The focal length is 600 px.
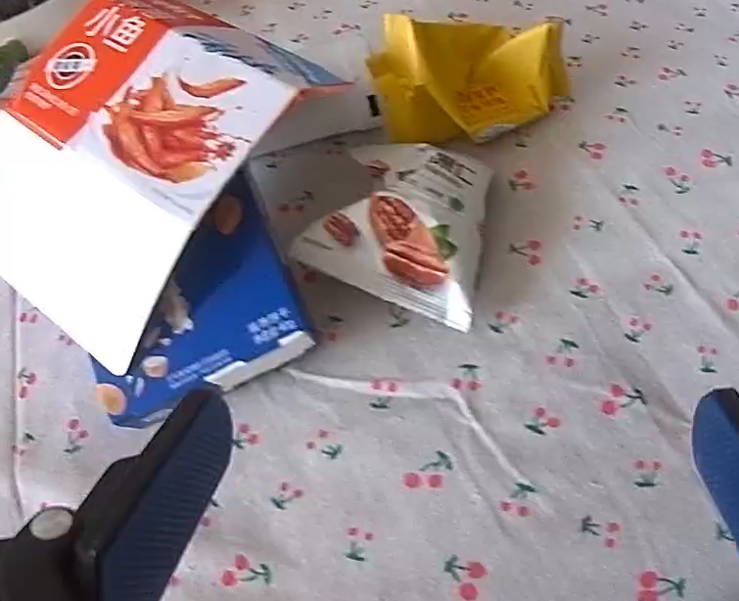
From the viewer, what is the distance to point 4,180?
22.4cm

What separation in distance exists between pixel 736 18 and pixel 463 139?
0.236 m

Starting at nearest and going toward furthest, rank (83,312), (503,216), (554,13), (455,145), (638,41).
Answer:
(83,312)
(503,216)
(455,145)
(638,41)
(554,13)

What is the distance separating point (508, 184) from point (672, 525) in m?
0.173

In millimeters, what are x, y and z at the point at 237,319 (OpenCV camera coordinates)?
(-49, 8, 221)

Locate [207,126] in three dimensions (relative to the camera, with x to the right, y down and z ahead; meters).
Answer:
(-0.062, -0.063, 0.214)

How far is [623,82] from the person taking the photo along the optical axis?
1.016 ft

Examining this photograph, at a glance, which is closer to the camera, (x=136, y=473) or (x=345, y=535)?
(x=136, y=473)

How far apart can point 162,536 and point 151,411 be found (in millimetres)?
140

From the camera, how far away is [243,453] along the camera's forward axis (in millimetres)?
226

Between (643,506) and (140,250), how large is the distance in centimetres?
19.8

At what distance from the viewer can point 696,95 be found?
0.295 meters

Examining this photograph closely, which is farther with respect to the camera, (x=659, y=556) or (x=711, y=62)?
(x=711, y=62)

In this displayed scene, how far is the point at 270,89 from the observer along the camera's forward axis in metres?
0.219

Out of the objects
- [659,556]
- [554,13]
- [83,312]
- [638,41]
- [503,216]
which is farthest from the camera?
[554,13]

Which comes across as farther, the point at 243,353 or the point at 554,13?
the point at 554,13

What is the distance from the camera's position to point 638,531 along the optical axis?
0.183 metres

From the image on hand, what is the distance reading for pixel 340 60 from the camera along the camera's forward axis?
0.359 m

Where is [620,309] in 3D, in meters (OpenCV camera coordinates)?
(0.103, 0.005, 0.234)

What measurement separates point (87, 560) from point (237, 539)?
0.144m

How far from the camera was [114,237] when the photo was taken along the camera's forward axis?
0.205 m

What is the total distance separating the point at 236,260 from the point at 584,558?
16.6 cm

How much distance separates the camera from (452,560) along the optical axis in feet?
0.625
